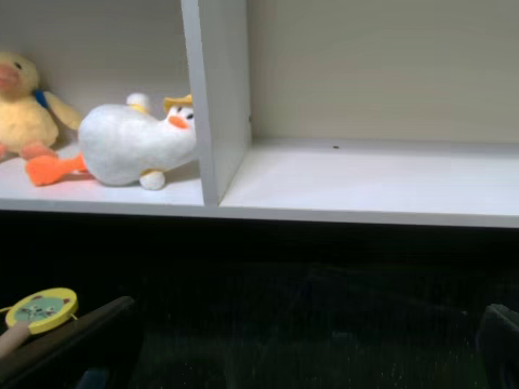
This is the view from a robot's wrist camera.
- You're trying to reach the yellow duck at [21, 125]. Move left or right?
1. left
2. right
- 1
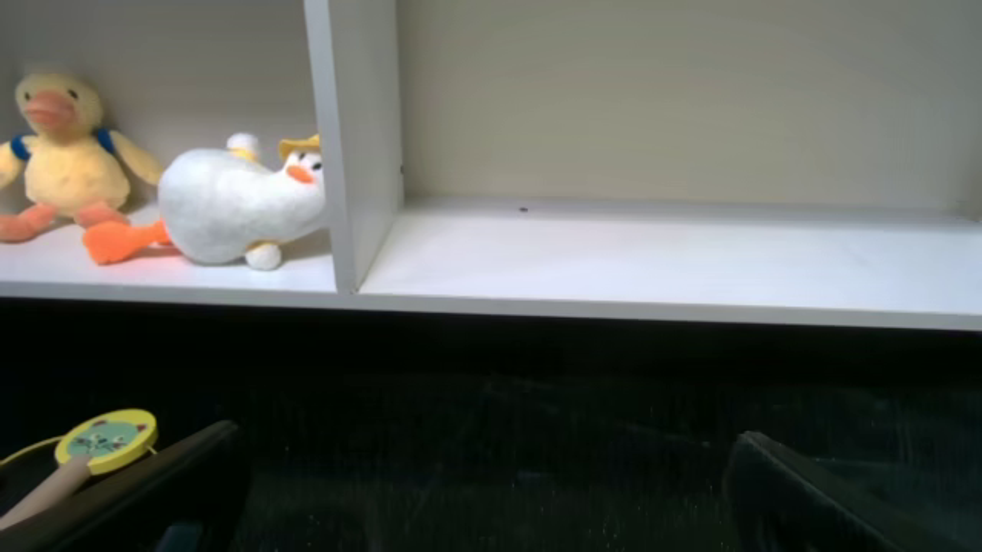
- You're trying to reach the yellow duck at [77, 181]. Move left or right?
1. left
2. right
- 1
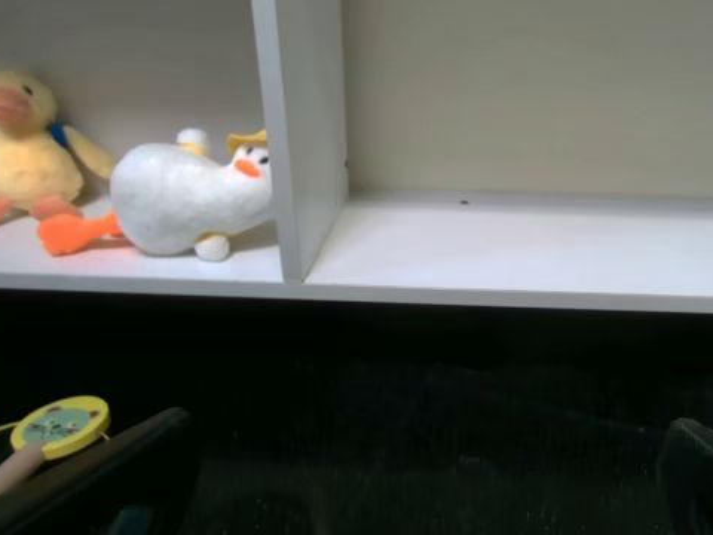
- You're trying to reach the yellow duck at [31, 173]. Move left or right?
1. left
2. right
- 1
